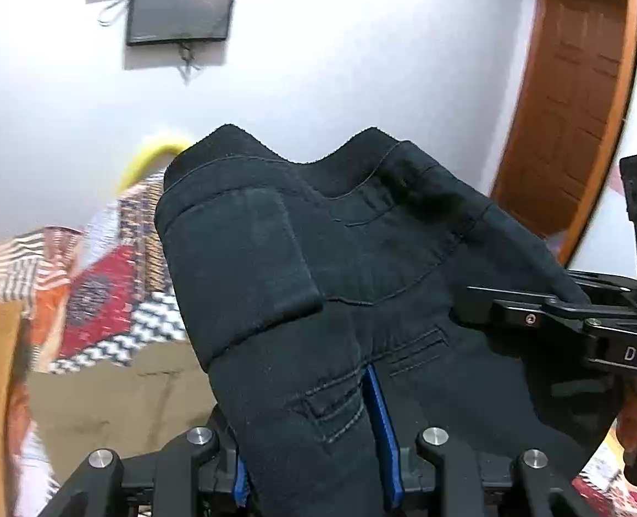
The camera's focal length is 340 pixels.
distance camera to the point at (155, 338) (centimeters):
39.2
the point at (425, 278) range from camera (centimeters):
16.2
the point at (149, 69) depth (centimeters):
104.5
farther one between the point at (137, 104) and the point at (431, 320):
point at (137, 104)
